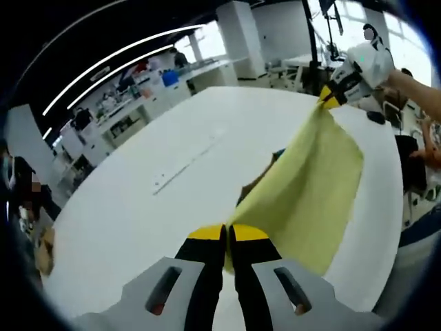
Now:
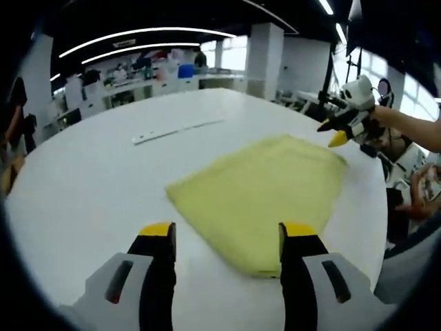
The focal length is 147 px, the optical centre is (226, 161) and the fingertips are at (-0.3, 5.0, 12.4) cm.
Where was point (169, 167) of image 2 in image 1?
[195, 213]
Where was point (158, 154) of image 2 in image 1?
[180, 201]
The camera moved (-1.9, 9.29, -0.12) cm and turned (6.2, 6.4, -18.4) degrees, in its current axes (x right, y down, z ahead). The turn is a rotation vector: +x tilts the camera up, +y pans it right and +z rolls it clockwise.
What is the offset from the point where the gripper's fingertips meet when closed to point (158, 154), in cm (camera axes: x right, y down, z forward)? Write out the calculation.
Match in image 1: (180, 201)
Lens distortion: small
Corrected for the turn = (180, 201) rotated by (-6.2, -6.4, 18.4) degrees = (146, 200)
Parallax in y = 200 - 154 = 46 px
Pixels from centre = 200 - 161 = 39 px
Depth = (focal length · move down - pixels from centre · move ahead) / parallax = (147 · 9.29 - 39 · (-0.12)) / 46 = (1365.63 - (-4.68)) / 46 = 1370.31 / 46 = 29.8 cm
Right of the camera ≈ -15.0 cm
Down from the camera ≈ -1.5 cm
Offset = (right, down, depth) - fingertips = (-15.0, -1.5, 29.8) - (-0.3, 5.0, 12.4) = (-14.7, -6.5, 17.4) cm
Between the fingers? no
